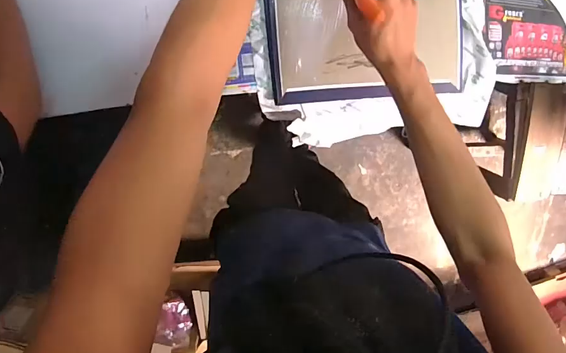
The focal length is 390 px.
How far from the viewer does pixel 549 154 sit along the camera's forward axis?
2.645 feet

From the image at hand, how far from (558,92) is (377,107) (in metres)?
0.506

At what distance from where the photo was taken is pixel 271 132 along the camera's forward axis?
121.6 cm

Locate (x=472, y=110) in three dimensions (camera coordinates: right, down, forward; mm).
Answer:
(338, -115, 629)

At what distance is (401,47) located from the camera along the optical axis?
392mm

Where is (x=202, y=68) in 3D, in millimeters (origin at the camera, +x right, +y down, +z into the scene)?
(-59, -79, 274)

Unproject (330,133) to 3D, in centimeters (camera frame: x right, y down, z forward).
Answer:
(7.8, -7.0, 63.7)

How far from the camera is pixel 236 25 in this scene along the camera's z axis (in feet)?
1.011

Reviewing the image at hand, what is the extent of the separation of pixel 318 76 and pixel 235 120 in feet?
2.892

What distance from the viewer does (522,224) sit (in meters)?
1.619

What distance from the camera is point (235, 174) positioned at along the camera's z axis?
1.521 metres

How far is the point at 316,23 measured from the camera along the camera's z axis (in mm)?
527

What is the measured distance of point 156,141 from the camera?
0.769ft

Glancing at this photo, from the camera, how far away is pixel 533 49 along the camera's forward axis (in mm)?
555
